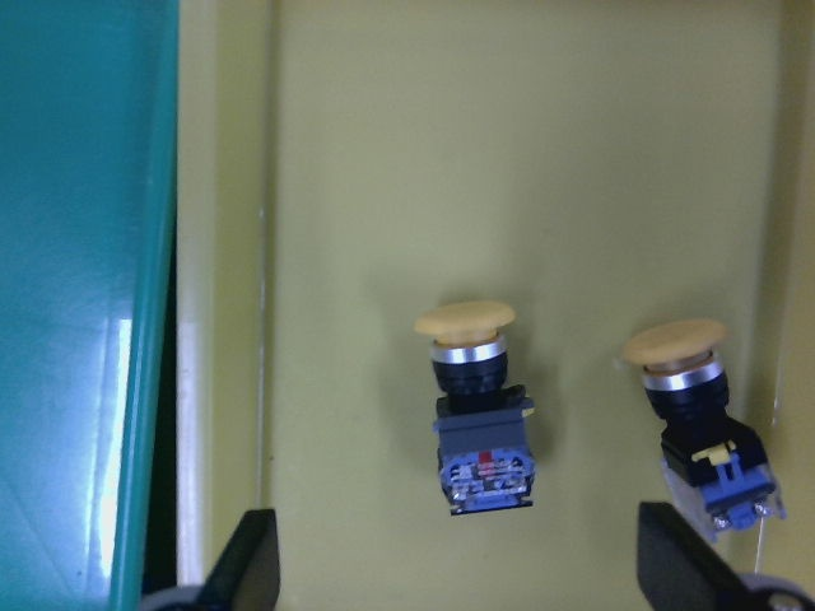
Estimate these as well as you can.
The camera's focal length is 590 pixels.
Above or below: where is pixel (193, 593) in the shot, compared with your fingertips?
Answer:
below
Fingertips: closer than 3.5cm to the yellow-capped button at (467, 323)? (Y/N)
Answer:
N
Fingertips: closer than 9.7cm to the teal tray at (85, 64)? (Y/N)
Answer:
N
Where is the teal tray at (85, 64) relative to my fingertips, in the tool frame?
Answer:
left 14.7cm, then up 14.8cm, then forward 10.1cm
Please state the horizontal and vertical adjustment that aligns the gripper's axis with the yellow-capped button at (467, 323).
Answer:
right 0.9cm, then up 4.4cm
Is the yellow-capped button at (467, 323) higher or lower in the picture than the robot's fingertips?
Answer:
higher
